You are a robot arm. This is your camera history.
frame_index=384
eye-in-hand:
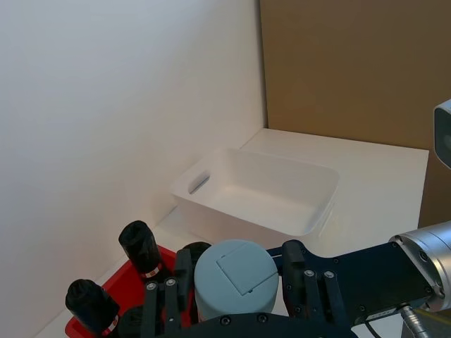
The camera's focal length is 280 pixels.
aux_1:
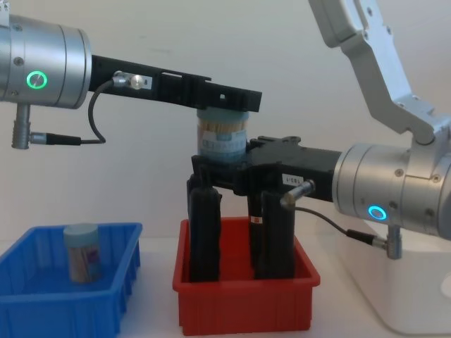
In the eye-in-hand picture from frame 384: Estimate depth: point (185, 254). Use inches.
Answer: Approx. 6.8 inches
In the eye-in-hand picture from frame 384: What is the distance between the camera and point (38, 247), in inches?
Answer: Approx. 17.0 inches
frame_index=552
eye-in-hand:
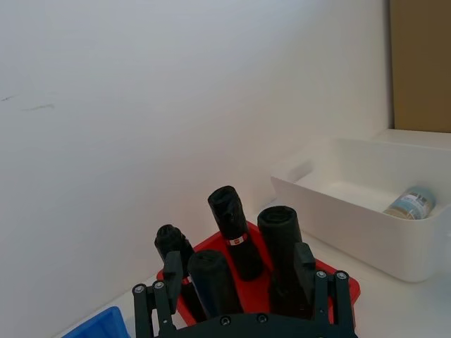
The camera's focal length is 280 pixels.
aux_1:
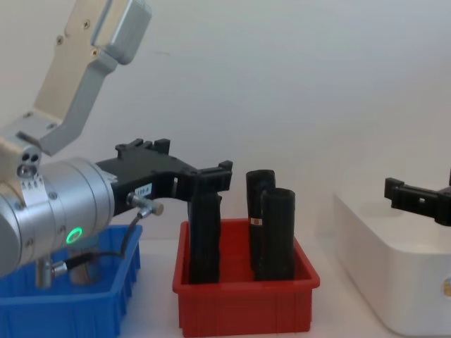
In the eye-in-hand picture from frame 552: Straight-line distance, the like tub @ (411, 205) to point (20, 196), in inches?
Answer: Approx. 23.3 inches
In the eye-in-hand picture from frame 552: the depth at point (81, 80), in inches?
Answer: Approx. 16.4 inches
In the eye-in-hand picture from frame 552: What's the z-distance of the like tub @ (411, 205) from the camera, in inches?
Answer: Approx. 17.1 inches
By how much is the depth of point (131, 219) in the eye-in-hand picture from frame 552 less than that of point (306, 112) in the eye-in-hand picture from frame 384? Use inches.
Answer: 14.9 inches
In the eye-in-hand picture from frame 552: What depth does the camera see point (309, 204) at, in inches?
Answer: Approx. 18.2 inches
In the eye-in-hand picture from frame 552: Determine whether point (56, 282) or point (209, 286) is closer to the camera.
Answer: Point (209, 286)
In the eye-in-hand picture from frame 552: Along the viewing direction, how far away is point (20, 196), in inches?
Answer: Approx. 15.7 inches
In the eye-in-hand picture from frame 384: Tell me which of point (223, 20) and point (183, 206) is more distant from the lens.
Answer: Point (223, 20)
